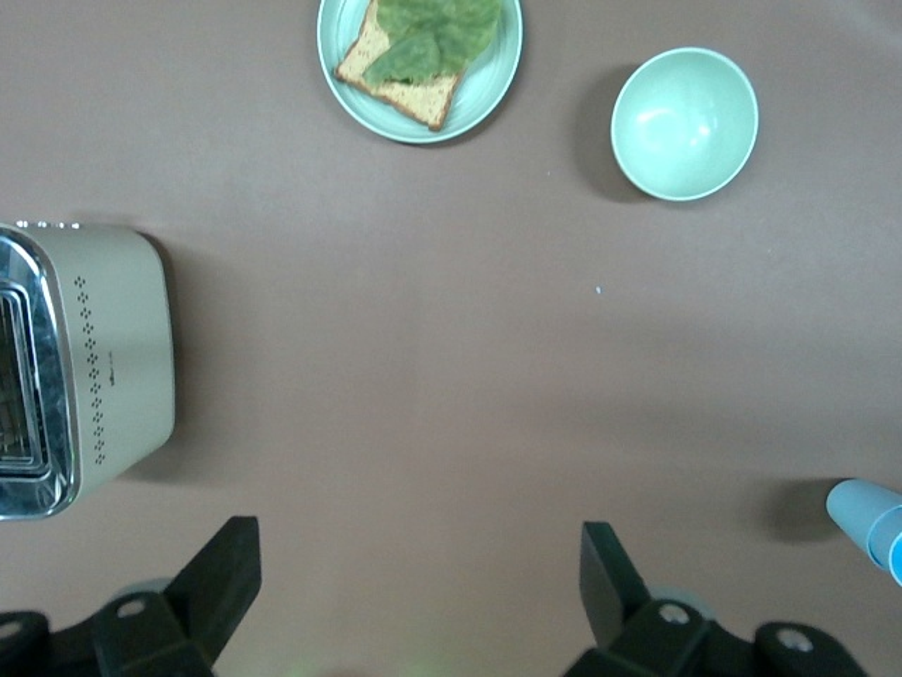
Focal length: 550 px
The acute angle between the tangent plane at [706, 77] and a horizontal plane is 51°.
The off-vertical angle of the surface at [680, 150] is 80°.
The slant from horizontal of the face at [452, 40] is 9°.
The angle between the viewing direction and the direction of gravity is 10°.
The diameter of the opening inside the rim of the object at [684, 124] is 124mm.
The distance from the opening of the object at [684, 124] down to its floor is 38mm.
